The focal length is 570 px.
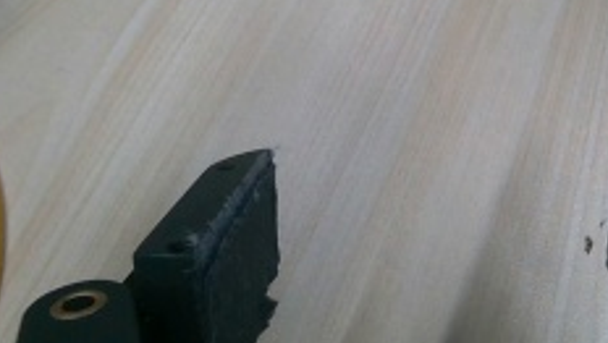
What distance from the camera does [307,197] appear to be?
5.98 inches

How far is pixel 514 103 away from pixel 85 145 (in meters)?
0.121

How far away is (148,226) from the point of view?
15.6 cm

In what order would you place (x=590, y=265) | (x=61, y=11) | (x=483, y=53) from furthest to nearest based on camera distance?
(x=61, y=11), (x=483, y=53), (x=590, y=265)

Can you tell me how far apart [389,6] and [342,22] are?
0.016 metres

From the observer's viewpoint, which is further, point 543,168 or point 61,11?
point 61,11

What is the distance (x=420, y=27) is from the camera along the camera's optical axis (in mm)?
168

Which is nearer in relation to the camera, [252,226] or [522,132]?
[252,226]

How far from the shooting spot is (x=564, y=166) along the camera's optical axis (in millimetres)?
143

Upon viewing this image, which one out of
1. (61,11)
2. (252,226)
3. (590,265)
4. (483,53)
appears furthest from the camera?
(61,11)

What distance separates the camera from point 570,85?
15.2 centimetres

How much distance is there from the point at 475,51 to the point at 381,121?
36 millimetres

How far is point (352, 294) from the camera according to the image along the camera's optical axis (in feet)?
0.458

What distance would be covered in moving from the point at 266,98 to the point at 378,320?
7.1cm

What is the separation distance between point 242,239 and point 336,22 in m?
0.107

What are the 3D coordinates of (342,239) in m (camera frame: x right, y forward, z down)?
(0.010, 0.146, 0.017)

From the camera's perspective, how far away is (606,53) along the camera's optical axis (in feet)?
0.506

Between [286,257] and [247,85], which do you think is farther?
[247,85]

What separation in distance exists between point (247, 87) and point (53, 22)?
0.069m

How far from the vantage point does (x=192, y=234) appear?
7.6 centimetres

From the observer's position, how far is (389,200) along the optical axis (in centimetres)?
14.8

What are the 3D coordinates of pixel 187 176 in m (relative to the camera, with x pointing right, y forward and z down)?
(-0.031, 0.161, 0.001)

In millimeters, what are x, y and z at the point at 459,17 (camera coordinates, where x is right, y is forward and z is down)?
(48, 168, -47)
